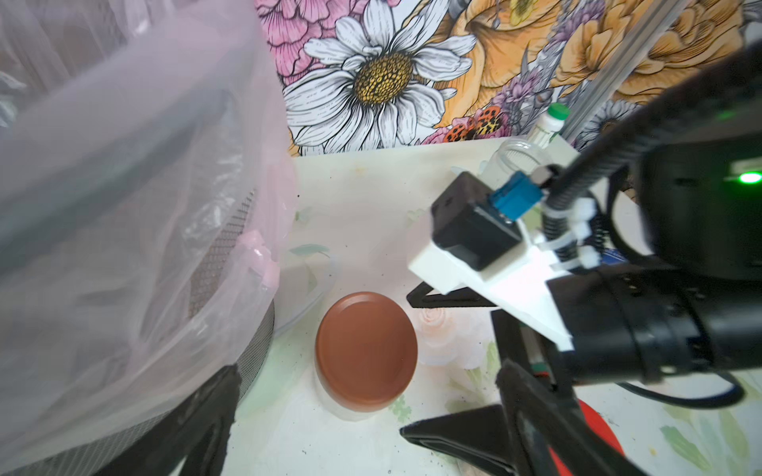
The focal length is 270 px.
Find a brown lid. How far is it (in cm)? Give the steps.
Pixel: (366, 346)
Opposite edges: (315, 351), (417, 351)
Apparent size = 417 − 315 = 102 px
Real size ≈ 7.9 cm
Depth = focal length × real size / apparent size = 270 × 7.9 / 102 = 20.9 cm
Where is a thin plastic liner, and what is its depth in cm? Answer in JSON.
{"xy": [144, 136], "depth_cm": 5.7}
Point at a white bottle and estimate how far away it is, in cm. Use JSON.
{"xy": [549, 124], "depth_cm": 55.5}
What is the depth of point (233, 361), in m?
0.126
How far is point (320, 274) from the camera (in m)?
0.358
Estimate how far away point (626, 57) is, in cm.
58.7
